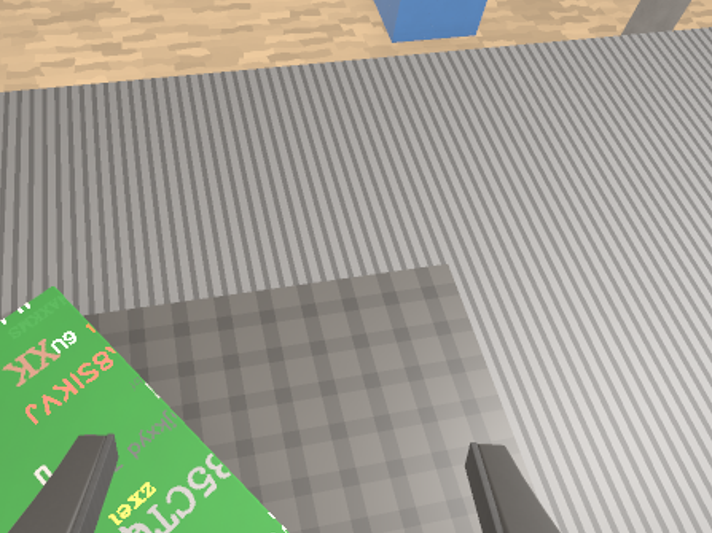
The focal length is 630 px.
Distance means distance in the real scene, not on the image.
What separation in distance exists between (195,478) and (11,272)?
7.54 inches

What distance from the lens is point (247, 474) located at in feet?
1.09

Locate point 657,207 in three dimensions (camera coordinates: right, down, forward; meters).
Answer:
(0.221, -0.043, 0.486)

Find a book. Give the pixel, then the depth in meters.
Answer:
[2, 449], 0.297 meters

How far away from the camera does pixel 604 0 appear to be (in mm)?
2224

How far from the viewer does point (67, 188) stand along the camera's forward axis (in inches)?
16.86

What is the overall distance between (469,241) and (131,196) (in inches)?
9.36

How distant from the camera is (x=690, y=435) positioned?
0.39m

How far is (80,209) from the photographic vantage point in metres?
0.42

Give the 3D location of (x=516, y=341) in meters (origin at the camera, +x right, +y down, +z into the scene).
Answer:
(0.101, 0.048, 0.406)

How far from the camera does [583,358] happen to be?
0.41 meters

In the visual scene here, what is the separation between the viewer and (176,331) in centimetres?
37.6

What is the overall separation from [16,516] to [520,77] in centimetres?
48.9

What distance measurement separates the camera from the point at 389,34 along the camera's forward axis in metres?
1.98
